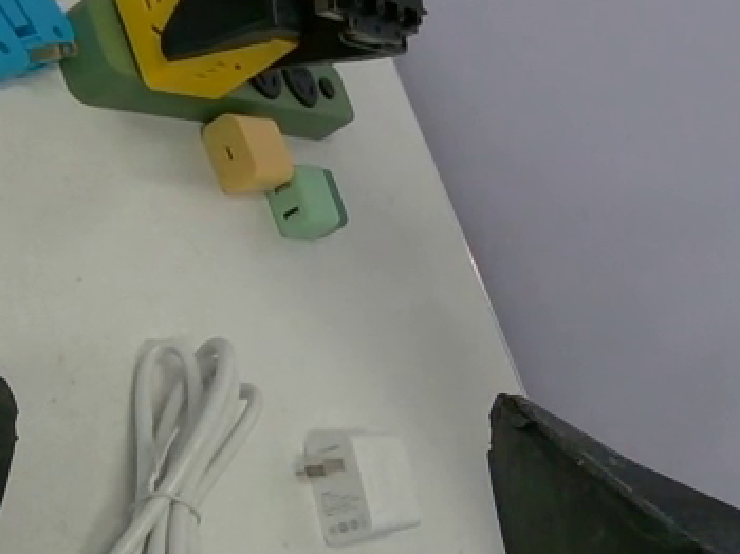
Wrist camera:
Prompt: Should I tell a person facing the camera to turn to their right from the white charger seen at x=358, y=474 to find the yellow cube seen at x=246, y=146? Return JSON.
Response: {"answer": "yes"}

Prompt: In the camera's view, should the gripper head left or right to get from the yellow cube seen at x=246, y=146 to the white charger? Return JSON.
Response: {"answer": "right"}

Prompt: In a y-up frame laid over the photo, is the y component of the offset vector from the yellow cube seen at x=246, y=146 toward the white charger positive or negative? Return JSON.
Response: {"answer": "negative"}

